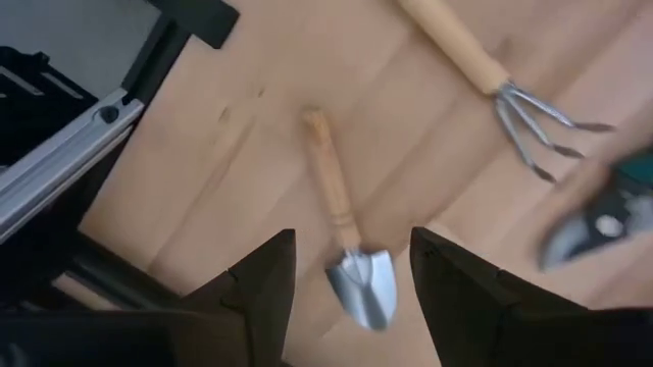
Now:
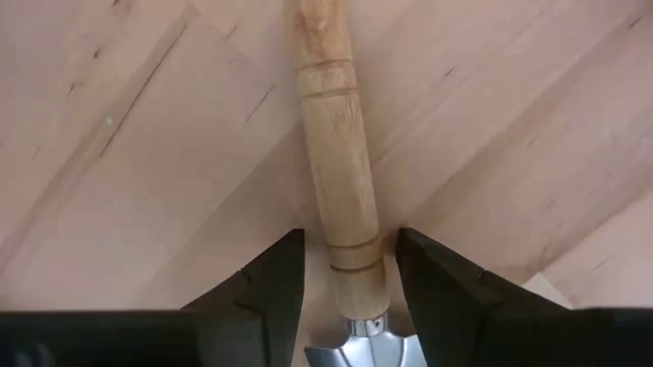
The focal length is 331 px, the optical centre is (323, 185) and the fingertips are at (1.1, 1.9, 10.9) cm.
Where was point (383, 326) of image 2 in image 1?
[359, 249]
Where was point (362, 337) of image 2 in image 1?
[350, 257]
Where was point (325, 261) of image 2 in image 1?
[330, 222]
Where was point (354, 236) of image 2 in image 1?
[340, 208]
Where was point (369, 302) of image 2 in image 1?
[351, 238]
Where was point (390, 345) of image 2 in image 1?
[364, 260]
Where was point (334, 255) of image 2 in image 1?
[332, 217]
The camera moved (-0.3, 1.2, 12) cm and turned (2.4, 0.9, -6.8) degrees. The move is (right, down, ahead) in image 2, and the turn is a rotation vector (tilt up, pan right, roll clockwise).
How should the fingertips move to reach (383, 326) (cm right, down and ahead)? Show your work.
In image 1: (359, 249)
Lens distortion: small
Without the rotation = (359, 249) rotated by (-2.4, -0.9, 6.8) degrees = (345, 267)
Parallax in y = 267 - 326 = -59 px
Pixels from centre = 267 - 185 = 82 px
Depth = (focal length · move down - pixels from centre · move ahead) / parallax = (331 · 1.2 - 82 · 12) / (-59) = (397.2 - 984) / (-59) = -586.8 / (-59) = 9.9 cm
Right of the camera = (x - centre x) · depth / focal length = (383 - 323) · 9.9 / 331 = 1.8 cm
Down from the camera = (y - centre y) · depth / focal length = (326 - 185) · 9.9 / 331 = 4.2 cm
From the fingertips = (right, down, depth) - fingertips = (1.8, 4.2, 9.9) - (1.1, 1.9, 10.9) = (0.7, 2.3, -1.0) cm
Between the fingers? no
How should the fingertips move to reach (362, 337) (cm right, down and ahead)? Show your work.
In image 1: (350, 257)
Lens distortion: small
Without the rotation = (350, 257) rotated by (-2.4, -0.9, 6.8) degrees = (335, 274)
Parallax in y = 274 - 337 = -63 px
Pixels from centre = 274 - 185 = 89 px
Depth = (focal length · move down - pixels from centre · move ahead) / parallax = (331 · 1.2 - 89 · 12) / (-63) = (397.2 - 1068) / (-63) = -670.8 / (-63) = 10.6 cm
Right of the camera = (x - centre x) · depth / focal length = (362 - 323) · 10.6 / 331 = 1.2 cm
Down from the camera = (y - centre y) · depth / focal length = (337 - 185) · 10.6 / 331 = 4.9 cm
From the fingertips = (right, down, depth) - fingertips = (1.2, 4.9, 10.6) - (1.1, 1.9, 10.9) = (0.1, 3.0, -0.3) cm
Between the fingers? no
